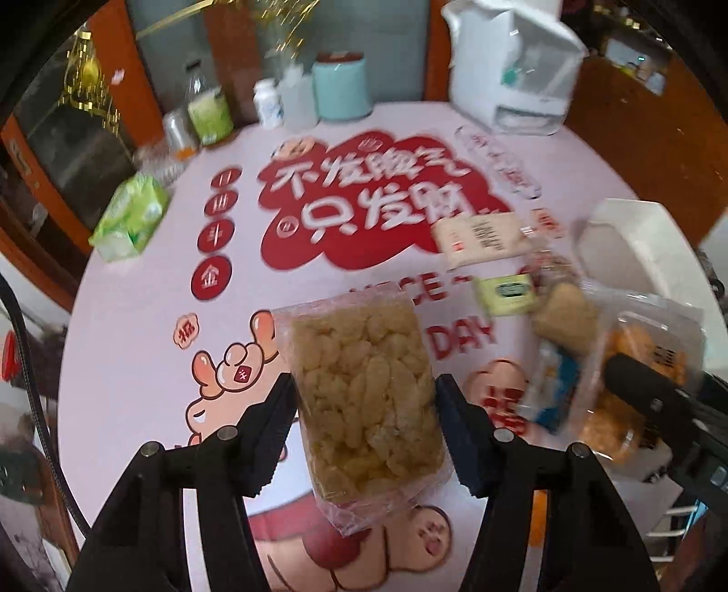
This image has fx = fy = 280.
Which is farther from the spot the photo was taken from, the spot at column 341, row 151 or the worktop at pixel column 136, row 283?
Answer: The spot at column 341, row 151
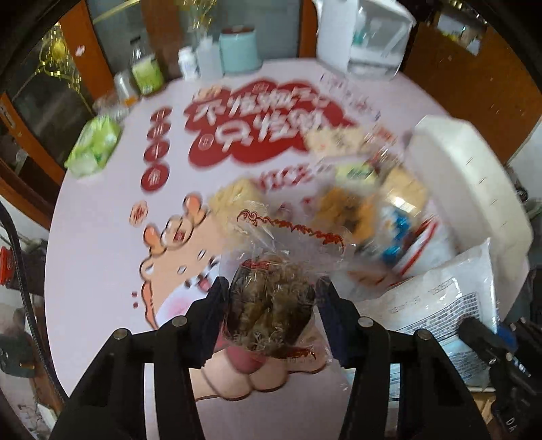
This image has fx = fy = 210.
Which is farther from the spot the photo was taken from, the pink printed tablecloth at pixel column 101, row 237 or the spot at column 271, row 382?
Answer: The pink printed tablecloth at pixel column 101, row 237
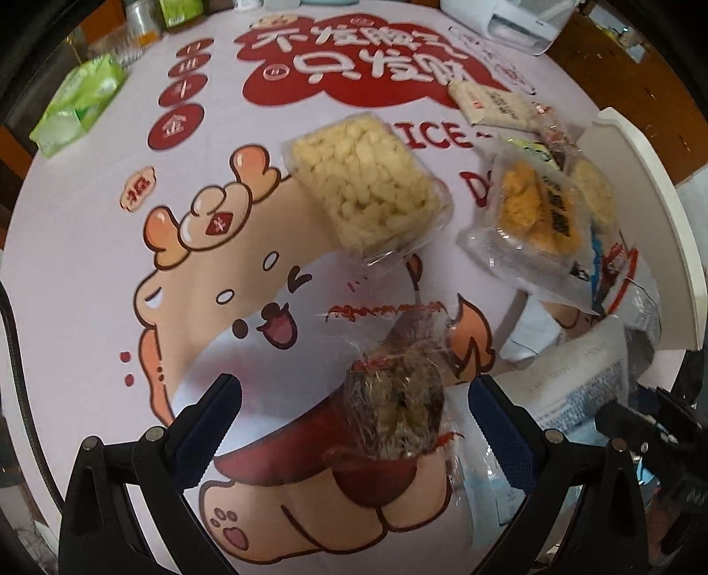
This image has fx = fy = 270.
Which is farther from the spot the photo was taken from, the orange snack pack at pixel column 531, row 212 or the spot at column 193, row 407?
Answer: The orange snack pack at pixel column 531, row 212
